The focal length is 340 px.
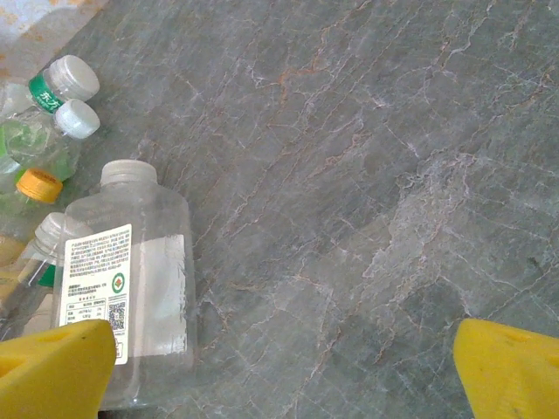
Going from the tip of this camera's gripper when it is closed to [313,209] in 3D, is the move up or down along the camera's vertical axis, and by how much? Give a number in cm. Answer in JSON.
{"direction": "up", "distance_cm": 3.3}

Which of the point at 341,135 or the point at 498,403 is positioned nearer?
the point at 498,403

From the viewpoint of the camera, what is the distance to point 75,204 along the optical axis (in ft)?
0.80

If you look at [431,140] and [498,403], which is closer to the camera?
[498,403]

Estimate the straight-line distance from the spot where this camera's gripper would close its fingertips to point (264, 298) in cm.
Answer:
13.8

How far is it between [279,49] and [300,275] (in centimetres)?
18.3

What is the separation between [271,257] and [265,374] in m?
0.07

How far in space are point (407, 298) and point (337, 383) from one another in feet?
0.21

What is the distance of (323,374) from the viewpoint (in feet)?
0.66

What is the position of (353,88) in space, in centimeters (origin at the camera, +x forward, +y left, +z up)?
(24.3, -5.0, 8.4)

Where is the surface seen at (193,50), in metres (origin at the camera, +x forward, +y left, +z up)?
(0.317, 0.084, 0.146)

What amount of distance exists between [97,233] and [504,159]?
10.22 inches

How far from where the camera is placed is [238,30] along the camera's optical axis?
30.2cm

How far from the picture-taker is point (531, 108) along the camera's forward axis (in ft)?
0.64

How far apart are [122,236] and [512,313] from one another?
0.752ft

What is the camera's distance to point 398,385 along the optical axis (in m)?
0.18

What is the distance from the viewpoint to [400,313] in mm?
194

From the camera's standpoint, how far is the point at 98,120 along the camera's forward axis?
31.6 cm

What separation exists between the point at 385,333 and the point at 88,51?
0.42m

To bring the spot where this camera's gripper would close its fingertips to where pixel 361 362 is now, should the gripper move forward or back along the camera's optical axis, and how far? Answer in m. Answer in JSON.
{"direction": "forward", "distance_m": 0.102}

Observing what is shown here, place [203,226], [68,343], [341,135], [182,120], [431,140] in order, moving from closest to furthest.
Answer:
[68,343] → [431,140] → [341,135] → [203,226] → [182,120]

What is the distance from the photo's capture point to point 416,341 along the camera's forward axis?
0.19m

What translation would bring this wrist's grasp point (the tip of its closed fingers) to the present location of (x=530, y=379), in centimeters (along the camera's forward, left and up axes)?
(-2.6, -4.9, 0.1)

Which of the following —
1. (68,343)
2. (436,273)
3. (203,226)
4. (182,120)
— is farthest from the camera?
(182,120)

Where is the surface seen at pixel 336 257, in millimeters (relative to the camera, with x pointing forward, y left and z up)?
(217, -34, -33)

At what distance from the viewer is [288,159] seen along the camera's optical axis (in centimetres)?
24.8

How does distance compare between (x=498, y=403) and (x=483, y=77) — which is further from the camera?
(x=483, y=77)
